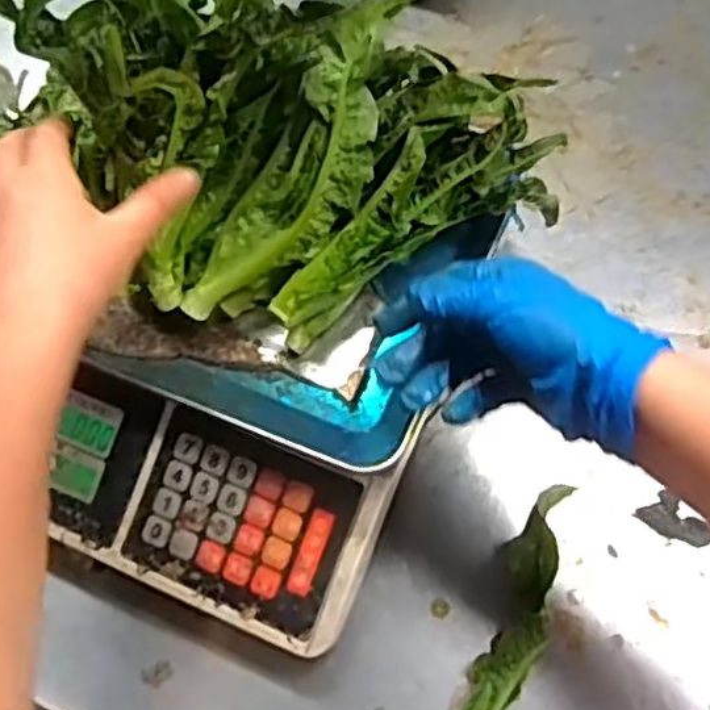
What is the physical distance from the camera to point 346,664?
20.26 inches

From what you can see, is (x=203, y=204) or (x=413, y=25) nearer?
(x=203, y=204)

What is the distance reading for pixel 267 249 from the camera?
17.98 inches

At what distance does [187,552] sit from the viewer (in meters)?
0.503

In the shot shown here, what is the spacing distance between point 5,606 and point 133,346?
18.1cm

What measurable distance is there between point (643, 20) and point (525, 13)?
0.107 meters

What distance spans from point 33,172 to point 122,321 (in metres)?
0.128

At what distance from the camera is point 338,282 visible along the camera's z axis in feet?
1.484

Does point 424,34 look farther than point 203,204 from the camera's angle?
Yes

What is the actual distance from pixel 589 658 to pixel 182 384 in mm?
295

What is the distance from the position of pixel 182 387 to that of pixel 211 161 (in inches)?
5.05

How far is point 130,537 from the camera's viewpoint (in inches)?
20.13

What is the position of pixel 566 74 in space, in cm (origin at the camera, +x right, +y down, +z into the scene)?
(18.7, -24.9, 68.3)

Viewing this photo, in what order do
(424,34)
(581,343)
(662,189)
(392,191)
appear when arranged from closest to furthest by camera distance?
(581,343)
(392,191)
(662,189)
(424,34)

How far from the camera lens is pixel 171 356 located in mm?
485

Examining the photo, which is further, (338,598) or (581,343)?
(338,598)

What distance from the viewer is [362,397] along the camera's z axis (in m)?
0.477

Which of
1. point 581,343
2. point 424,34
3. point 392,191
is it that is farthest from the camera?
point 424,34

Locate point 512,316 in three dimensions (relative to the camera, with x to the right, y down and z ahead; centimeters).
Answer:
(7.0, -1.8, 35.8)

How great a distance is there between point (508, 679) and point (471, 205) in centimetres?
27.5

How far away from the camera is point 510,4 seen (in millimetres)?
710

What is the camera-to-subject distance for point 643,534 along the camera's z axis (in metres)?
0.526

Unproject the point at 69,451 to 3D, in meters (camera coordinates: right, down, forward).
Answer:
(-0.171, 0.055, 0.521)
